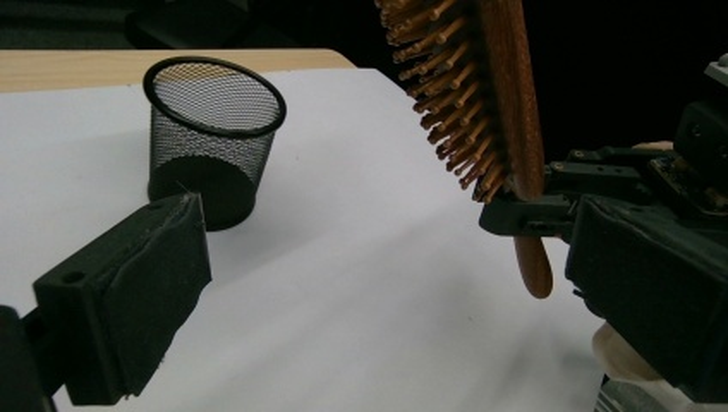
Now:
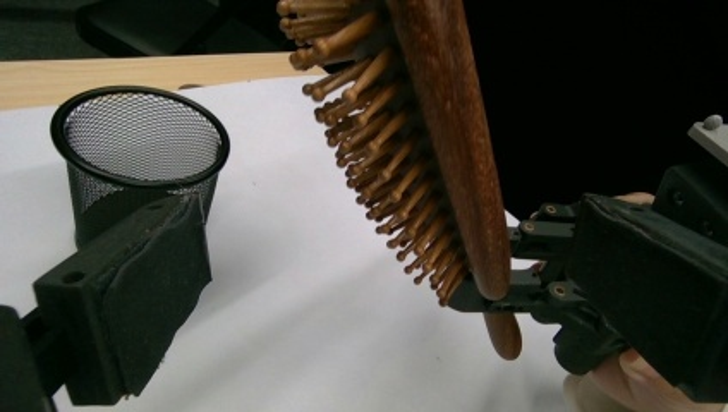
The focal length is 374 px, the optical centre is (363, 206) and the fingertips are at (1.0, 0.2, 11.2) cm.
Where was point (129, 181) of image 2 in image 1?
[207, 128]
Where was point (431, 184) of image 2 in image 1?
[485, 103]
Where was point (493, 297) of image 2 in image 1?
[529, 198]
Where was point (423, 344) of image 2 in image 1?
[456, 302]
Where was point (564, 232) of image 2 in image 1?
[591, 171]
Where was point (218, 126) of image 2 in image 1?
[276, 93]
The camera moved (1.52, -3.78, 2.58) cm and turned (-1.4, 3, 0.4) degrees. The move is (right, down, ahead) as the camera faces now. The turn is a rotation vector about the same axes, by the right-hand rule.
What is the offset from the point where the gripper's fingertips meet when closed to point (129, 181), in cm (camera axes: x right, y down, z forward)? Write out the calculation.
Match in image 1: (207, 128)
Lens distortion: small
With the camera's turn undone = (207, 128) rotated by (1.4, -3, -0.4) degrees = (182, 118)
Disparity in y = 118 - 181 = -63 px
Pixels from centre = 118 - 206 = -88 px
Depth = (focal length × move down - pixels from centre × move ahead) / disparity = (374 × (-3.78) - (-88) × 2.58) / (-63) = (-1413.72 - (-227.04)) / (-63) = -1186.68 / (-63) = 18.8 cm
Right of the camera = (x - centre x) × depth / focal length = (129 - 363) × 18.8 / 374 = -11.8 cm
Down from the camera = (y - centre y) × depth / focal length = (181 - 206) × 18.8 / 374 = -1.3 cm
Offset = (right, down, depth) - fingertips = (-11.8, -1.3, 18.8) - (1.0, 0.2, 11.2) = (-12.8, -1.5, 7.6) cm
Is that point where the fingertips would close? no
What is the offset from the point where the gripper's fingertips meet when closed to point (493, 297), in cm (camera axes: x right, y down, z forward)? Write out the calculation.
Match in image 1: (529, 198)
Lens distortion: small
With the camera's turn undone = (529, 198) rotated by (1.4, -3, -0.4) degrees = (506, 188)
Disparity in y = 188 - 297 = -109 px
Pixels from centre = 188 - 206 = -18 px
Depth = (focal length × move down - pixels from centre × move ahead) / disparity = (374 × (-3.78) - (-18) × 2.58) / (-109) = (-1413.72 - (-46.44)) / (-109) = -1367.28 / (-109) = 12.5 cm
Right of the camera = (x - centre x) × depth / focal length = (493 - 363) × 12.5 / 374 = 4.3 cm
Down from the camera = (y - centre y) × depth / focal length = (297 - 206) × 12.5 / 374 = 3.0 cm
Offset = (right, down, depth) - fingertips = (4.3, 3.0, 12.5) - (1.0, 0.2, 11.2) = (3.3, 2.8, 1.3) cm
Is that point where the fingertips would close? no
